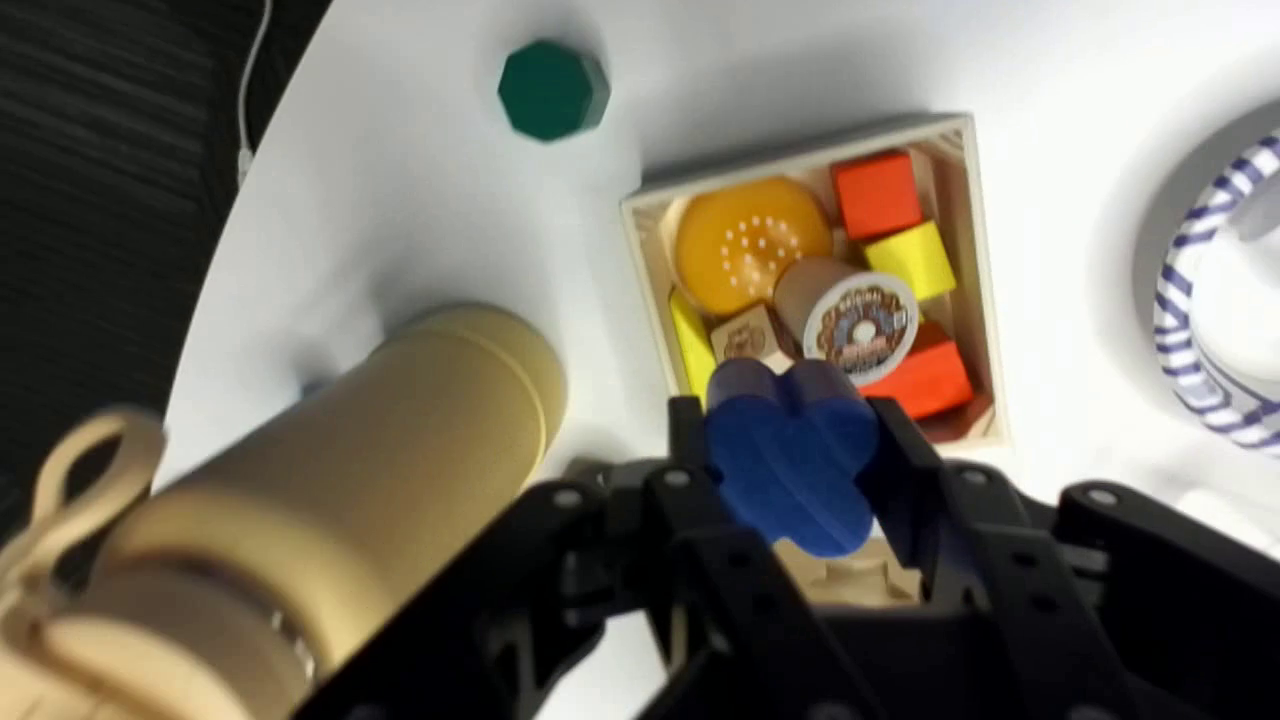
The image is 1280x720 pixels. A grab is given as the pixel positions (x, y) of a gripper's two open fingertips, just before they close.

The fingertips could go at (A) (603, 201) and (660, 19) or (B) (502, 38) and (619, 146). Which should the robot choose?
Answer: B

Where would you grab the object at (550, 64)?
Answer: [[562, 21], [562, 164]]

